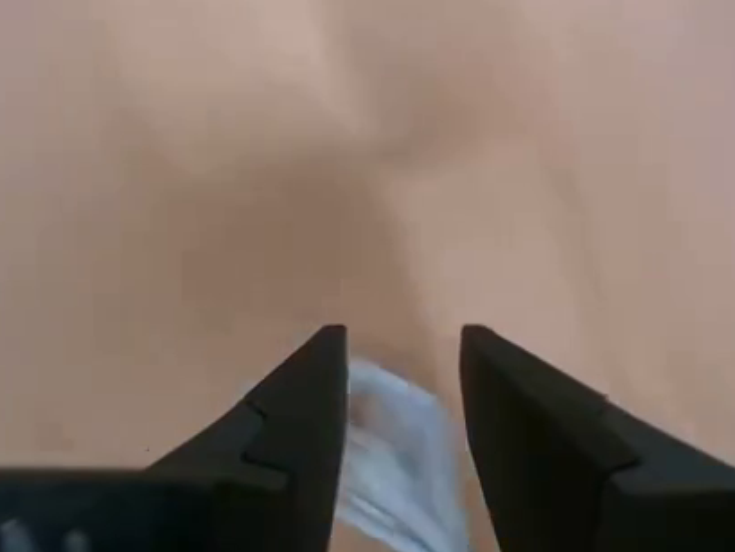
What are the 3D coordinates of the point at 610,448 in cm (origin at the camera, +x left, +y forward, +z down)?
(-2.6, 6.4, 1.9)

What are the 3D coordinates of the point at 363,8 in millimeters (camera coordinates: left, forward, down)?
(1, 153, -71)

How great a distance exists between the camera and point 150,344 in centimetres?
16.0

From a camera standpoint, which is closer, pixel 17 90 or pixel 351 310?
pixel 17 90

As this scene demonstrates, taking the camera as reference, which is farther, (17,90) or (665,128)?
(665,128)

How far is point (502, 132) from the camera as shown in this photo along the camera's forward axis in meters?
0.170

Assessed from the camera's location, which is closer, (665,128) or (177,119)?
(177,119)

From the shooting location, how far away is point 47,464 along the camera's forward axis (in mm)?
162

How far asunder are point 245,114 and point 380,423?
0.326ft

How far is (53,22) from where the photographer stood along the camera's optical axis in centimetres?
13.7

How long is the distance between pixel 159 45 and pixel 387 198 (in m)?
0.072

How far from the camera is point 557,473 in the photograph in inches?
2.71

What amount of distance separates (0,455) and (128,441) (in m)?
0.034

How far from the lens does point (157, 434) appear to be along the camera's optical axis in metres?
0.167

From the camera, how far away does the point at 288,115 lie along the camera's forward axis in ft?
0.508

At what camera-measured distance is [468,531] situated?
0.198 m

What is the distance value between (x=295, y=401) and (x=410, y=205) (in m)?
0.104
